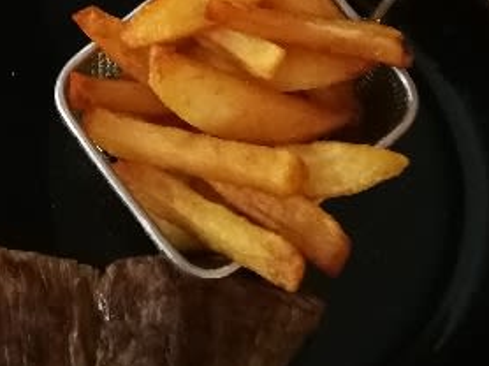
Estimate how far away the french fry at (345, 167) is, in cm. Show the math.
Opposite edges: (303, 185), (408, 161)
Real size ≈ 3.5 cm
Apparent size = √((408 − 303)² + (185 − 161)²) = 108 px
Focal length ≈ 1330 px
Depth = focal length × real size / apparent size = 1330 × 3.5 / 108 = 43.1 cm
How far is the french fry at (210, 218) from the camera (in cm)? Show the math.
Opposite edges: (115, 167), (304, 276)
Real size ≈ 7.0 cm
Apparent size = √((304 − 115)² + (276 − 167)²) = 218 px
Depth = focal length × real size / apparent size = 1330 × 7.0 / 218 = 42.7 cm
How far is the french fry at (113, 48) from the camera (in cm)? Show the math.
Opposite edges: (81, 9), (146, 84)
Real size ≈ 3.3 cm
Apparent size = √((146 − 81)² + (84 − 9)²) = 99 px
Depth = focal length × real size / apparent size = 1330 × 3.3 / 99 = 44.3 cm
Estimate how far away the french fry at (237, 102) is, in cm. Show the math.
Opposite edges: (148, 53), (345, 125)
Real size ≈ 6.7 cm
Apparent size = √((345 − 148)² + (125 − 53)²) = 210 px
Depth = focal length × real size / apparent size = 1330 × 6.7 / 210 = 42.4 cm
